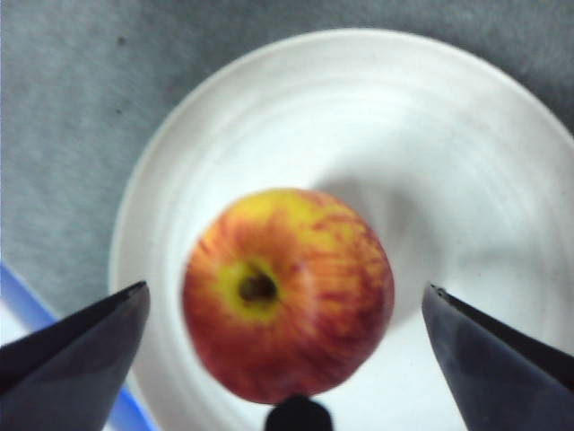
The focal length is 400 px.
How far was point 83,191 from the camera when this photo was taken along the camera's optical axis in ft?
0.754

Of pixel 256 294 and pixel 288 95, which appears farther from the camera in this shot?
pixel 288 95

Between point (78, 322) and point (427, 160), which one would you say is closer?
point (78, 322)

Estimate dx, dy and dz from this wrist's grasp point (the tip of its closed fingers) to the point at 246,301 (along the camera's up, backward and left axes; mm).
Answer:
(-1, 8, 15)

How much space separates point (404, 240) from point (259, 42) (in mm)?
116

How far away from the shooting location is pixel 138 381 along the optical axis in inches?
7.44

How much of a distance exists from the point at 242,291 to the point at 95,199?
142mm

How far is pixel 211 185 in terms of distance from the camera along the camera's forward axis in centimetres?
20.1

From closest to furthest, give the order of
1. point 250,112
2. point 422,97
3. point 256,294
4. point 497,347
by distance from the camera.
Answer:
point 497,347 < point 256,294 < point 422,97 < point 250,112

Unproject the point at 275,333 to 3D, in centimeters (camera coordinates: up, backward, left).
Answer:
(-3.5, -11.8, 0.5)

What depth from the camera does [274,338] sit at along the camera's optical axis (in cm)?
11.8

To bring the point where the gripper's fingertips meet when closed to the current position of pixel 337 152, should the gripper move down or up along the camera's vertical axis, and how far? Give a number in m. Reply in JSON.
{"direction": "up", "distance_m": 0.054}

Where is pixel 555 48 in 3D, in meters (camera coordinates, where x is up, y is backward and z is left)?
(0.063, -0.155, -0.100)

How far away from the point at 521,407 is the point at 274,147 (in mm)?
139

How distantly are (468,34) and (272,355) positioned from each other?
14.6 centimetres

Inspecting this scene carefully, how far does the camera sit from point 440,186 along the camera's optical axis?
167 mm

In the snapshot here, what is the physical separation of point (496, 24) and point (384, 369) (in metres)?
0.149

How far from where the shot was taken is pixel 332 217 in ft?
0.410

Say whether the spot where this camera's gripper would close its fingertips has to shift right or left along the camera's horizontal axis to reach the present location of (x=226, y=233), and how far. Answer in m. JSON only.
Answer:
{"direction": "left", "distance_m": 0.021}

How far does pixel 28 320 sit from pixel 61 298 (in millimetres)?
28

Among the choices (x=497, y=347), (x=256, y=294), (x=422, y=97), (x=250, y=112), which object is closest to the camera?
(x=497, y=347)

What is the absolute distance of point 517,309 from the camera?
157 mm

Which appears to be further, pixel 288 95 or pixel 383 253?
pixel 288 95

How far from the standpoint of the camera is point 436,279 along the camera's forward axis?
0.167m

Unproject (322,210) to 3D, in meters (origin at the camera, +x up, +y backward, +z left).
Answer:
(0.001, -0.126, -0.009)

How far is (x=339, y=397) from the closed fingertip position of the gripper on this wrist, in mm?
74

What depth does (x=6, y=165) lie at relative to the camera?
0.250m
